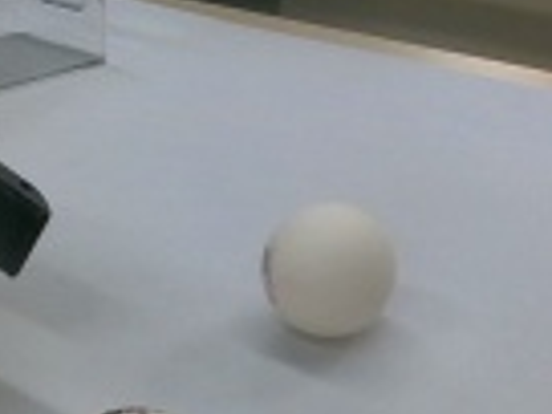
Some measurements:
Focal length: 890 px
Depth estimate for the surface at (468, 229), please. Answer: 33.3 cm
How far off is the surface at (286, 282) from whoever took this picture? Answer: 25.0 cm
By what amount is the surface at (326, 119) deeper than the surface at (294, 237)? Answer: 18.2 cm
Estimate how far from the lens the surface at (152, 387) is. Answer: 24.5 cm
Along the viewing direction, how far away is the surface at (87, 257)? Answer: 31.2 cm
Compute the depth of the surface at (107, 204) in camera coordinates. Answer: 35.1 cm
